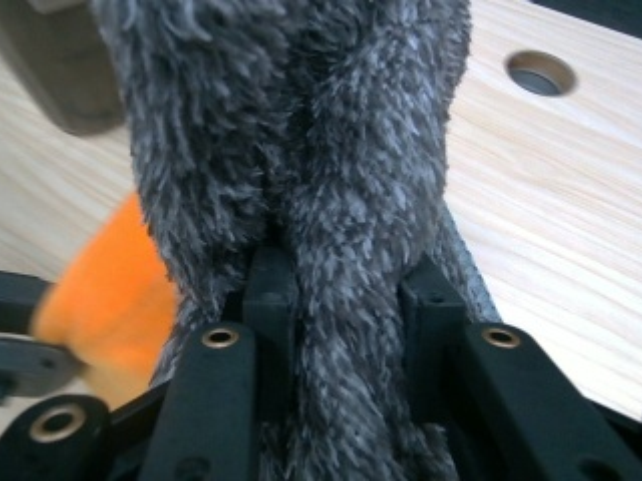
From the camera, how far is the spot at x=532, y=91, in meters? Maybe 0.309 meters.
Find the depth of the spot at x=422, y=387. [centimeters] Looks like 7.7 centimeters.
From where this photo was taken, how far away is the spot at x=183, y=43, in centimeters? It's 6.5 centimeters away.
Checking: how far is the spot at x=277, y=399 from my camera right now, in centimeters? The camera is 7.3 centimeters from the spot at x=277, y=399.
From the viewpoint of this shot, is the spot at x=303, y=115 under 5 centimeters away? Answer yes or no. no
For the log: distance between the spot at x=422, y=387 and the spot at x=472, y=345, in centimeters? I'd say 1.4 centimeters.
